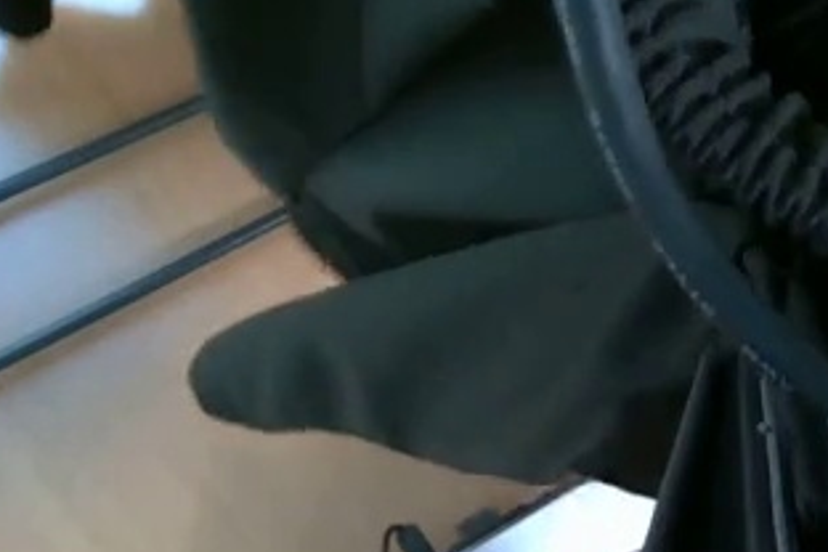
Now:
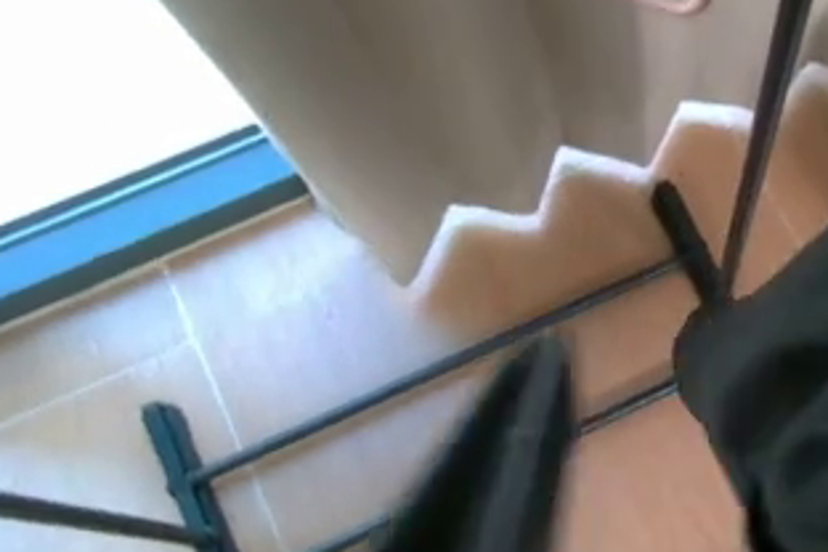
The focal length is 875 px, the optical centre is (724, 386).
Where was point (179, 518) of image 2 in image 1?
out of view
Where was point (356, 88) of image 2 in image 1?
out of view
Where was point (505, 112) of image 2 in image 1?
out of view
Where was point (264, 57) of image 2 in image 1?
out of view
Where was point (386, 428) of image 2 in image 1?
out of view
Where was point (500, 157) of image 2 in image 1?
out of view
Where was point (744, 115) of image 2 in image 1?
out of view
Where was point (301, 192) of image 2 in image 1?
out of view
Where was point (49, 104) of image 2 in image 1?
out of view
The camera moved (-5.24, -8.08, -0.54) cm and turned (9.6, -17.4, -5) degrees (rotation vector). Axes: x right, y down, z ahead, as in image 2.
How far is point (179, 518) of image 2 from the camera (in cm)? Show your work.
Same point in image 1: out of view, so can't triangulate
Depth by eye ≈ 115.4 cm
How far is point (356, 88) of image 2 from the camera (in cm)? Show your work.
Same point in image 1: out of view, so can't triangulate
Depth by eye ≈ 89.7 cm
